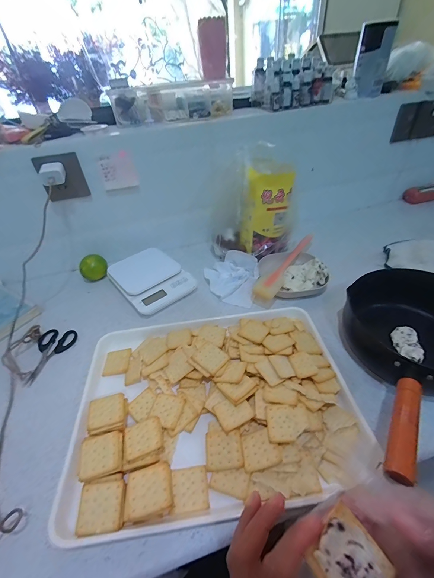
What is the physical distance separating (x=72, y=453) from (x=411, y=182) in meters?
1.098

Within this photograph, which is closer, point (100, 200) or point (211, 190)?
point (100, 200)

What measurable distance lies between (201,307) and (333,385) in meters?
0.285

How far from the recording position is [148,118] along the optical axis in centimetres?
58.8

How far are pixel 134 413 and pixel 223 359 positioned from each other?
6.14 inches

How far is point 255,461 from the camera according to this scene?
1.084 ft

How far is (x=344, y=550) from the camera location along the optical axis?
0.169 m

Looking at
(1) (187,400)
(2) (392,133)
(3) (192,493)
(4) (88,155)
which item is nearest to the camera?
(3) (192,493)

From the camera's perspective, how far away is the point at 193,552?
28.9 cm

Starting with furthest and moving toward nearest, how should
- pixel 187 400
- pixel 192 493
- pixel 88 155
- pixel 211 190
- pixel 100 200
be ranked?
pixel 211 190, pixel 100 200, pixel 88 155, pixel 187 400, pixel 192 493

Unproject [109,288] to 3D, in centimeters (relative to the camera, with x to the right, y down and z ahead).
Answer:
(-25.5, -0.1, 63.6)

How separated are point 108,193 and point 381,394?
67.1cm

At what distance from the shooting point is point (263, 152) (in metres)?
0.589

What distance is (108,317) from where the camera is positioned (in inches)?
22.23

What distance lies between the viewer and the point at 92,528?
11.34 inches

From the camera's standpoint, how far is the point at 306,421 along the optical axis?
0.350 meters

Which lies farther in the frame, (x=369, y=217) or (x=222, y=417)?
(x=369, y=217)

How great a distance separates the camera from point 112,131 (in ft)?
1.975

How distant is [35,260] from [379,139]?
3.231 ft

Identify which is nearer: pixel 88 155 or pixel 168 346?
pixel 168 346

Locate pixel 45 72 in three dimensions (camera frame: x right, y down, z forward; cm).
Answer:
(-36.8, -46.5, 57.4)

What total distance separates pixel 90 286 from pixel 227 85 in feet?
1.881

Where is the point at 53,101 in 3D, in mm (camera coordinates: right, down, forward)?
(-352, -404, 574)
